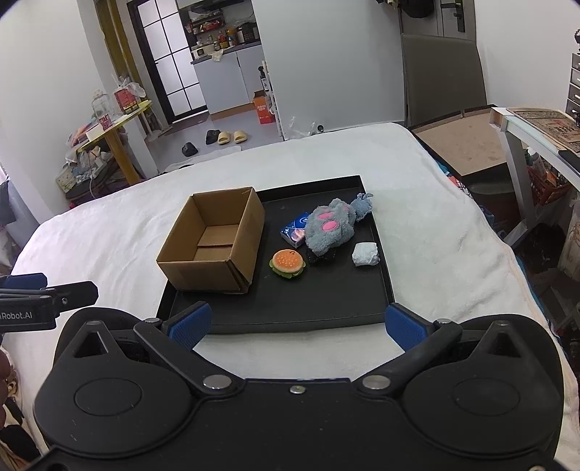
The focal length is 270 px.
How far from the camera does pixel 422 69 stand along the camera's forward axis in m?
0.784

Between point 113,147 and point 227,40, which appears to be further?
point 227,40

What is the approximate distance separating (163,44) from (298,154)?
3137 millimetres

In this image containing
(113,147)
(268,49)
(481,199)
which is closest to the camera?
(481,199)

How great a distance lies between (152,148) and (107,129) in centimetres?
197.8

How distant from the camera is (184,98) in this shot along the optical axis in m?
2.965

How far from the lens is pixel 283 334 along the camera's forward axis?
0.421 m

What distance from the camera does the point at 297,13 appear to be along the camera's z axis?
126.0cm

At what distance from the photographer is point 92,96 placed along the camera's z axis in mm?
1298

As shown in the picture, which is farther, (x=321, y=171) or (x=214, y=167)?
(x=214, y=167)

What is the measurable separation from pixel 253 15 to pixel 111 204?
2798mm

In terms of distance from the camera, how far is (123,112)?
107.3cm

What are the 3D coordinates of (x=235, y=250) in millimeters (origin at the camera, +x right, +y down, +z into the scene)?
(-102, 19, 431)

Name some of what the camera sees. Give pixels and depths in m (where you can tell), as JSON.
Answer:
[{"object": "black tray", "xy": [326, 300], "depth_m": 0.446}, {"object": "white desk", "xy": [522, 126]}, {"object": "blue tissue pack", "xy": [293, 230], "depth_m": 0.548}, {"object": "small white wad", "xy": [365, 254], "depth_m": 0.464}, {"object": "burger toy", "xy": [288, 263], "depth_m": 0.479}]

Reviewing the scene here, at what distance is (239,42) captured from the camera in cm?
240.8

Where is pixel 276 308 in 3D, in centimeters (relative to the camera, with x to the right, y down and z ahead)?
(-3.8, 12.0, 45.2)

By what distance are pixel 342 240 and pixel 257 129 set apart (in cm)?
212.2

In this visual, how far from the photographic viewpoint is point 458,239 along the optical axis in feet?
1.501
